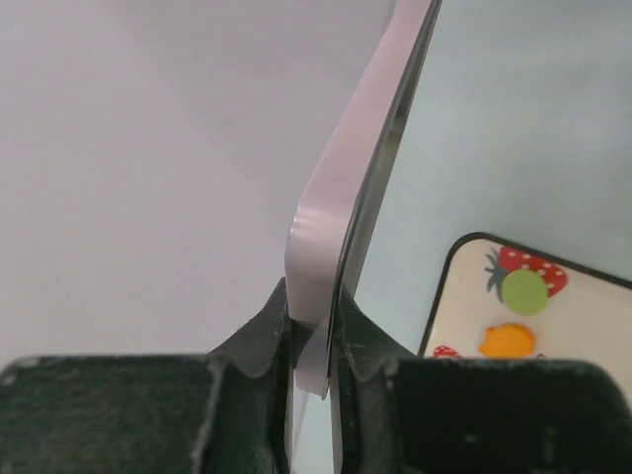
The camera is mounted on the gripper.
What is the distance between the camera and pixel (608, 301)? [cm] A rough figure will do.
32 centimeters.

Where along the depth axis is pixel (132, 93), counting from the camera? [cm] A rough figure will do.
45 centimeters.

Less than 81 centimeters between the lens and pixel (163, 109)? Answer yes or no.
Yes.

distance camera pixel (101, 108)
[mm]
437 millimeters.

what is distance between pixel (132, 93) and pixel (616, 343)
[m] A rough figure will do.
0.55 meters.

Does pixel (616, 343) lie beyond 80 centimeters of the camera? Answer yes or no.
No.

